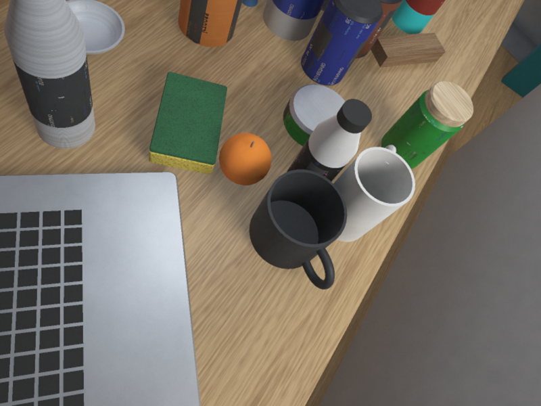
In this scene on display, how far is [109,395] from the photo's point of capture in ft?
1.24

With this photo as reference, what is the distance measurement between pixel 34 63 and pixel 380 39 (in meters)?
0.49

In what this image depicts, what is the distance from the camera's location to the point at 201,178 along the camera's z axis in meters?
0.50

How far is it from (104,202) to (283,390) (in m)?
0.26

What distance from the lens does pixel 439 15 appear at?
76.8 centimetres

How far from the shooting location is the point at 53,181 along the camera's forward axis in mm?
441

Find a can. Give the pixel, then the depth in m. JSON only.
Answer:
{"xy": [310, 110], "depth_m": 0.546}

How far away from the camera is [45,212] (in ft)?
1.40

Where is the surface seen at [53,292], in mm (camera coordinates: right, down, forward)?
(-198, 82, 398)

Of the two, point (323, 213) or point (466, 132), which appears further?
point (466, 132)

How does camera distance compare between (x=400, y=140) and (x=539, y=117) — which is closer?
(x=400, y=140)

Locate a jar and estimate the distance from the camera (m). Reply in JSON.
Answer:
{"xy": [429, 122], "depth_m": 0.509}

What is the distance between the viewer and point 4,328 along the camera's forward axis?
14.78 inches

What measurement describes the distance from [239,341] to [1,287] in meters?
0.22

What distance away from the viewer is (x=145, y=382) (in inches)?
15.34

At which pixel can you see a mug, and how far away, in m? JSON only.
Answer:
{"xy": [301, 219], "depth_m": 0.514}

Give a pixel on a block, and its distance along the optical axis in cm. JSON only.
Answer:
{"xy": [407, 49], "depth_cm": 66.9}

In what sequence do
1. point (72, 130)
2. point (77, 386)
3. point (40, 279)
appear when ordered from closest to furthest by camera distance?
point (77, 386) < point (40, 279) < point (72, 130)

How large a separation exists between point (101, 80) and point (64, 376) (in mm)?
331

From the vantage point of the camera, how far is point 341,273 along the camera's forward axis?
1.652 feet

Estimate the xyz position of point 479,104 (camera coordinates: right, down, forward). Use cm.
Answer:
(78.6, -37.1, 164.3)
